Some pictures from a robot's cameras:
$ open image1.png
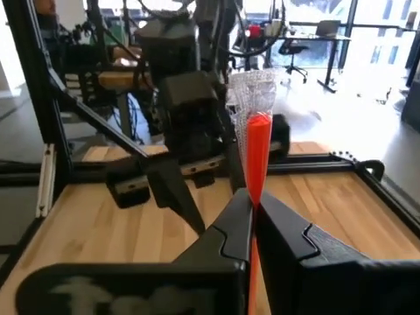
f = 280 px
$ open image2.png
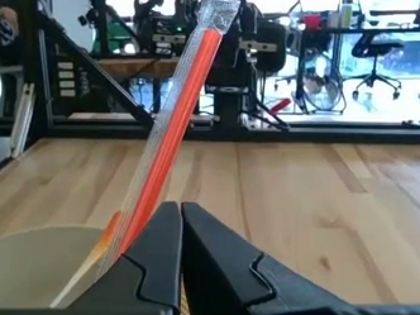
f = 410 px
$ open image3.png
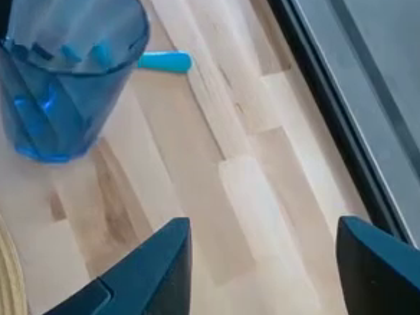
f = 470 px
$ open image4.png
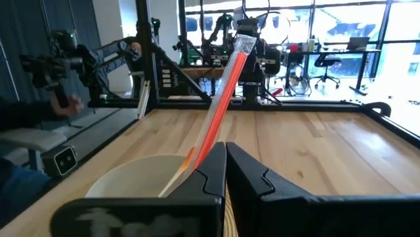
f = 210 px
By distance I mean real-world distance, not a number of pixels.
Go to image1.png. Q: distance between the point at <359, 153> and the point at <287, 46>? 2.44 metres
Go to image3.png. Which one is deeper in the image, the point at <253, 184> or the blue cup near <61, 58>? The point at <253, 184>
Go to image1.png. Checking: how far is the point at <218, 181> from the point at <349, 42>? 4.67 metres
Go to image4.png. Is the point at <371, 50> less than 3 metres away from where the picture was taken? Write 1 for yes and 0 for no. 0
